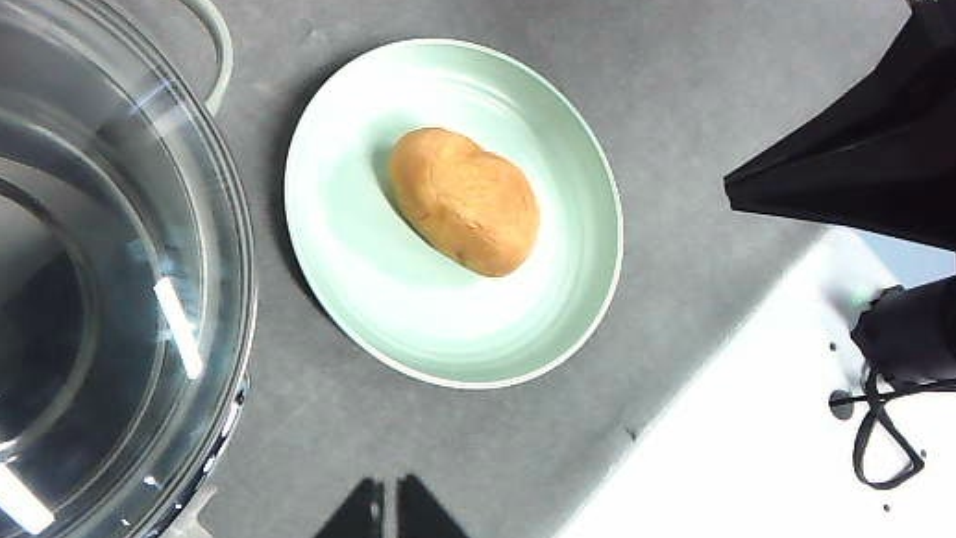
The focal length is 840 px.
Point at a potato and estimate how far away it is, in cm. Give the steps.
Pixel: (463, 198)
Endpoints: (388, 157), (536, 241)
Size in the image = √((536 - 388)² + (241 - 157)²) = 170 px
True size ≈ 9.3 cm
Distance from the camera = focal length · true size / size in the image = 840 · 9.3 / 170 = 46.0 cm
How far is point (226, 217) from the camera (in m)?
0.305
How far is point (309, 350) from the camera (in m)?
0.448
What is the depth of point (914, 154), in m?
0.258
